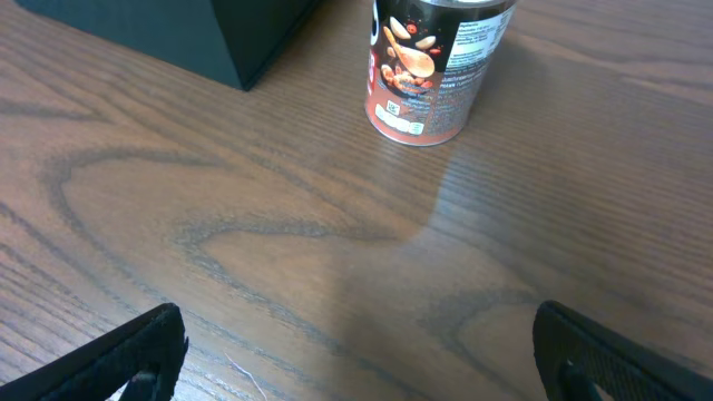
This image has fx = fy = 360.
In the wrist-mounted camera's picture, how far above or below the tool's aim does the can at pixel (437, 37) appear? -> up: 7.0 cm
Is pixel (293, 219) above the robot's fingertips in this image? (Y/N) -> Y
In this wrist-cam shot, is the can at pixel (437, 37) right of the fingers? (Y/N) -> Y
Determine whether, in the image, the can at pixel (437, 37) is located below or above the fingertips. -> above
